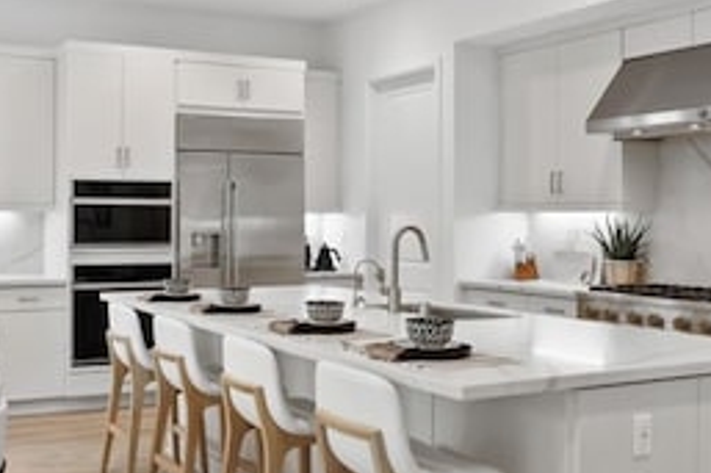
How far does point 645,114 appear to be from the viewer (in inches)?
205

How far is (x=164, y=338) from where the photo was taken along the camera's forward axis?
3764 mm

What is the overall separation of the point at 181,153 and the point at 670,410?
4389 millimetres

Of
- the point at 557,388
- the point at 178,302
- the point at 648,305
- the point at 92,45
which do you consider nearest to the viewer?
the point at 557,388

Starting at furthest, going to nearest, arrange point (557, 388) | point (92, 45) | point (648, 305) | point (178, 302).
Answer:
point (92, 45) → point (648, 305) → point (178, 302) → point (557, 388)

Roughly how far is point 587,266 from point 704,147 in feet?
3.64

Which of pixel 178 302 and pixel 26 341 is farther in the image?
pixel 26 341

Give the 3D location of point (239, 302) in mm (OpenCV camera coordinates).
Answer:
(-532, 295, 3989)

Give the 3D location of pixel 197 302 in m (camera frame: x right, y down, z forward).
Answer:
(-0.77, 0.32, 4.28)

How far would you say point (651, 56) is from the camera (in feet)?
17.8

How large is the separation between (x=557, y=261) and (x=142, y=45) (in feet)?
11.1

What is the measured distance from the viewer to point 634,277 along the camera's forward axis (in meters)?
5.78

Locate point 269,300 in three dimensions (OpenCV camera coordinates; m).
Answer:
(-0.44, 0.31, 4.43)

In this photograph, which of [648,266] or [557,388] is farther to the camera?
[648,266]

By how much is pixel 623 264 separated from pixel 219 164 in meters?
2.79

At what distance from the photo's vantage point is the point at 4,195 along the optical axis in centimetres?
587

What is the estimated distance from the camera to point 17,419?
5.73 meters

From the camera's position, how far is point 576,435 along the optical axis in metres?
2.55

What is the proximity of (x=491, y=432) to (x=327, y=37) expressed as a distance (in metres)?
5.35

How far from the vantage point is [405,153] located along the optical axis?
6.85 meters

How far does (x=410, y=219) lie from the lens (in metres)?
6.81

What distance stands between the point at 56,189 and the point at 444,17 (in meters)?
2.94
